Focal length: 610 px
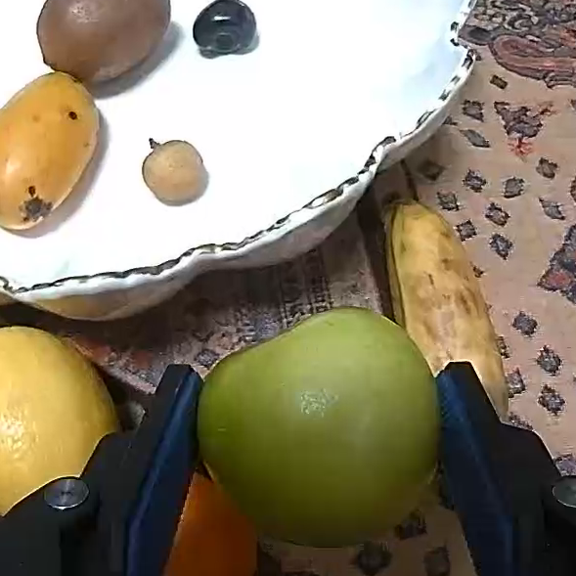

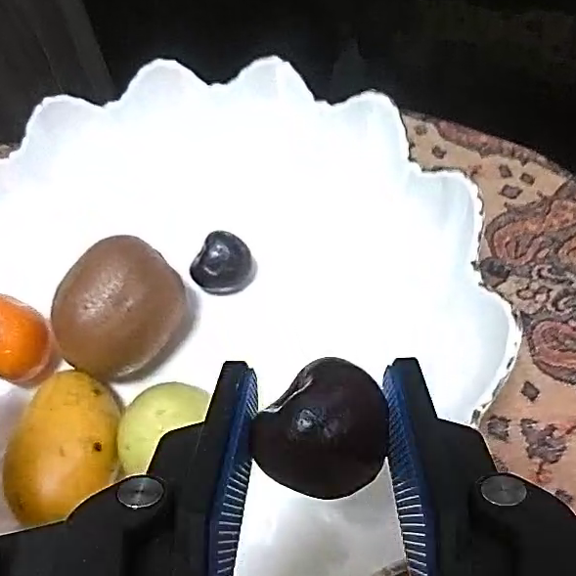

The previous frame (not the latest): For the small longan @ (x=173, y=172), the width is 25 millimeters.
